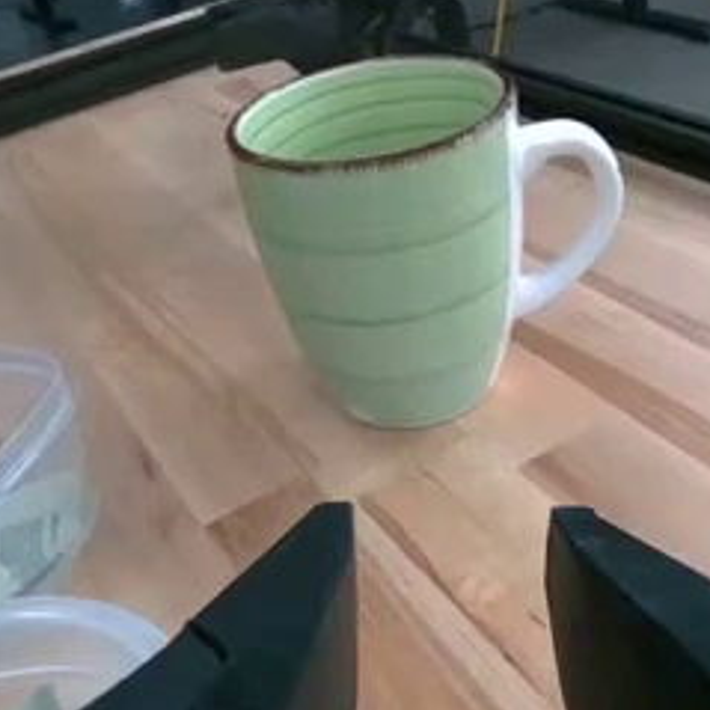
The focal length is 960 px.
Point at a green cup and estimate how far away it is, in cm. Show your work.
Position in the image: (411, 319)
Edge pixels: (275, 293), (606, 146)
Apparent span = sqrt((606 - 275)^2 + (293 - 146)^2) = 362 px
Actual span ≈ 11.8 cm
Depth = focal length * actual span / apparent span = 960 * 11.8 / 362 = 31.3 cm
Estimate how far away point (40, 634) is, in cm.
20.6
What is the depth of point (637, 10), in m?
3.48
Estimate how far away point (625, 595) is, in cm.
8.1
